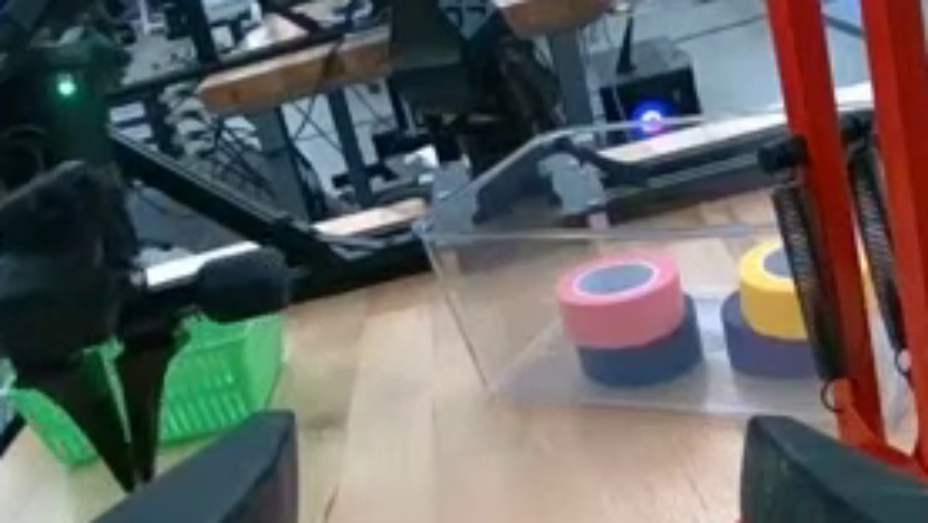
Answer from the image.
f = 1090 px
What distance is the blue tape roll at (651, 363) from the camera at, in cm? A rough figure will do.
50 cm from the camera.
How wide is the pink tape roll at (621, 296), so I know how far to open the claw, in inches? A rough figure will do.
2 in or so.
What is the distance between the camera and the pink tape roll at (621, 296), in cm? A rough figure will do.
Around 48 cm.
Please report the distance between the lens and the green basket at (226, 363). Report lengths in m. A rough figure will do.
Its depth is about 0.60 m.
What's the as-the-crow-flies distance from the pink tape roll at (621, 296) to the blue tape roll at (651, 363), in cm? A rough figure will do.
The distance is about 4 cm.
